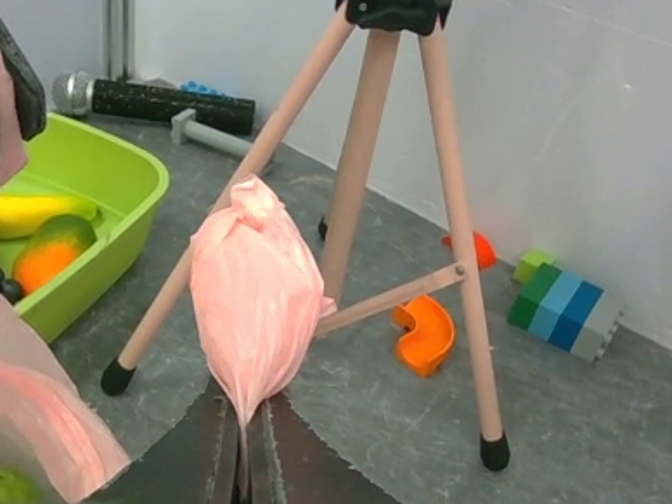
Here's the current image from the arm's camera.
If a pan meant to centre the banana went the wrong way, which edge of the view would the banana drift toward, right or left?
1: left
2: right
1
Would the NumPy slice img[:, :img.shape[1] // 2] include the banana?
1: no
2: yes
2
